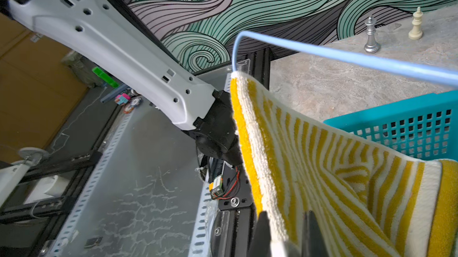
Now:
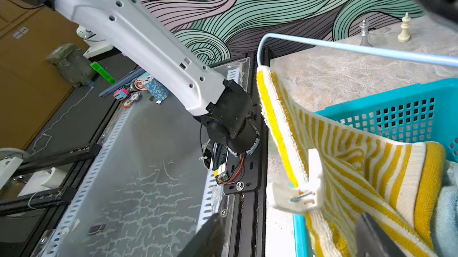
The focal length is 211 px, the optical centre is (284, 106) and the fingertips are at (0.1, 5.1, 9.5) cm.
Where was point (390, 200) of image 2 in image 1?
[397, 240]
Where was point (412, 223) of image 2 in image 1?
out of view
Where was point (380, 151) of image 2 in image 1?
[387, 167]
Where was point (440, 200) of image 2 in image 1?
out of view
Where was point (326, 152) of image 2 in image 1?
[325, 167]
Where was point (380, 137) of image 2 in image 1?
[387, 149]
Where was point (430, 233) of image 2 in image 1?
out of view
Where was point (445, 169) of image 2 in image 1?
out of view
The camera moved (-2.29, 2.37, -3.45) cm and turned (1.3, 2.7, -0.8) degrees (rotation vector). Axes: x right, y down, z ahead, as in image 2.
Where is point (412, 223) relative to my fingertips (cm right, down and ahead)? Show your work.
In image 1: out of view, so can't triangulate
Estimated depth ≈ 20.6 cm
Right of the camera ≈ 12.5 cm
Down from the camera ≈ 10.8 cm
From the fingertips = (right, down, depth) - fingertips = (12.5, 10.8, 20.6) - (0.1, 5.1, 9.5) = (12.4, 5.7, 11.1) cm
Between the fingers? no
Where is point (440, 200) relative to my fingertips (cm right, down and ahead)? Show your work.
In image 1: out of view, so can't triangulate
Estimated depth ≈ 22.2 cm
Right of the camera ≈ 16.4 cm
Down from the camera ≈ 9.3 cm
From the fingertips = (right, down, depth) - fingertips = (16.4, 9.3, 22.2) - (0.1, 5.1, 9.5) = (16.3, 4.2, 12.7) cm
Between the fingers? no
